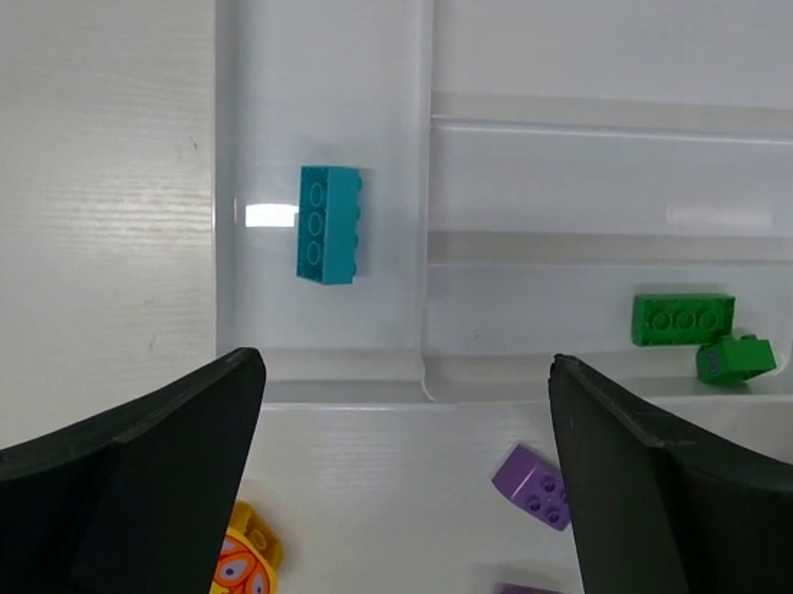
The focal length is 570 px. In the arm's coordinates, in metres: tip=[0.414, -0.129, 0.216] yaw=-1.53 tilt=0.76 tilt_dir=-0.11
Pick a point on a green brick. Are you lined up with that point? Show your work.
Green brick: at (668, 317)
Going straight down, the gripper lands at: (368, 285)
Gap right in the image ~ 0.188 m
Gap up in the image ~ -0.020 m
Image right, in the arm's axes = (cos(yaw), sin(yaw)) = (cos(-1.53), sin(-1.53)) = (0.041, -0.999)
Image up, in the arm's axes = (-sin(yaw), cos(yaw)) = (0.999, 0.041)
Move = gap right * image right + gap up * image up = 0.188 * (0.041, -0.999) + (-0.020) * (0.999, 0.041) = (-0.012, -0.189) m
Target = tip + move = (0.414, -0.129) + (-0.012, -0.189) = (0.402, -0.318) m
Length of the move = sqrt((-0.012)**2 + (-0.189)**2) = 0.189 m
Lined up (within 0.02 m)? 0.189 >= 0.02, so no
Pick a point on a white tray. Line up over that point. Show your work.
White tray: at (578, 131)
Going straight down, the gripper lands at: (368, 285)
Gap right in the image ~ 0.126 m
Gap up in the image ~ 0.094 m
Image right, in the arm's axes = (cos(yaw), sin(yaw)) = (cos(-1.53), sin(-1.53)) = (0.041, -0.999)
Image up, in the arm's axes = (-sin(yaw), cos(yaw)) = (0.999, 0.041)
Move = gap right * image right + gap up * image up = 0.126 * (0.041, -0.999) + 0.094 * (0.999, 0.041) = (0.099, -0.122) m
Target = tip + move = (0.414, -0.129) + (0.099, -0.122) = (0.513, -0.251) m
Length of the move = sqrt(0.099**2 + (-0.122)**2) = 0.157 m
Lined up before moving (within 0.02 m)? 0.157 >= 0.02, so no
